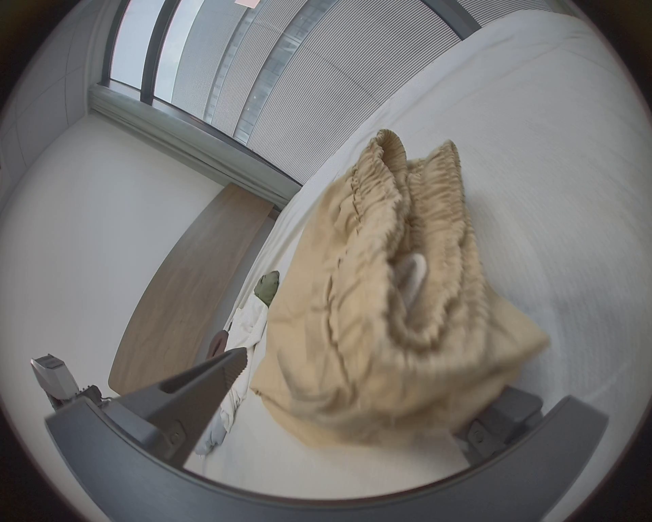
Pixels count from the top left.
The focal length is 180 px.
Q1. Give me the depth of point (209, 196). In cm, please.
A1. 110.3 cm.

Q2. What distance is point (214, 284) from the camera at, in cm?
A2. 86.9 cm.

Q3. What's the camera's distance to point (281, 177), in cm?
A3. 108.6 cm.

